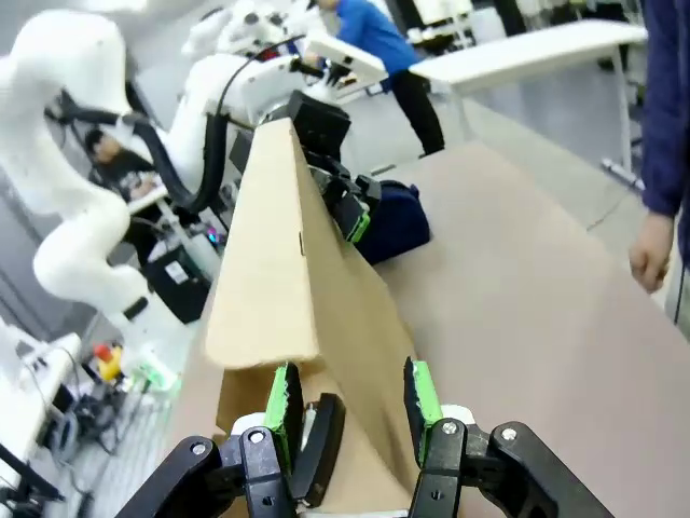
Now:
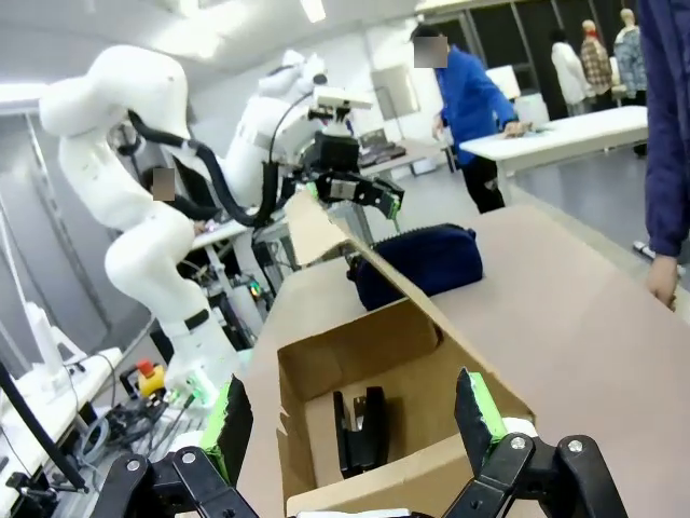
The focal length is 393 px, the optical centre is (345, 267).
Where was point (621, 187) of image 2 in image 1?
[585, 101]
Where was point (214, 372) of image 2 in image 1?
[165, 354]
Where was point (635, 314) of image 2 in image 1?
[603, 290]
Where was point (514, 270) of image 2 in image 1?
[466, 226]
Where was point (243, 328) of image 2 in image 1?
[206, 279]
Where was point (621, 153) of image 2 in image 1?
[583, 67]
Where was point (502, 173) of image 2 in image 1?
[457, 96]
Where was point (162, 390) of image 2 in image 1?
[121, 375]
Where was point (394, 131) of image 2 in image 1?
hidden
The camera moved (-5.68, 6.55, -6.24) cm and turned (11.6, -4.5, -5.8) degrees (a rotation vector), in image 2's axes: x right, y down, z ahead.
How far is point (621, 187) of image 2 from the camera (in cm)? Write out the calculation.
Same point in image 1: (585, 101)
Lens distortion: too large to triangulate
Depth by eye ≈ 282.2 cm
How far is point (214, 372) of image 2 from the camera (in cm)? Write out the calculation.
Same point in image 1: (165, 354)
Lens distortion: too large to triangulate
Depth by eye ≈ 75.8 cm
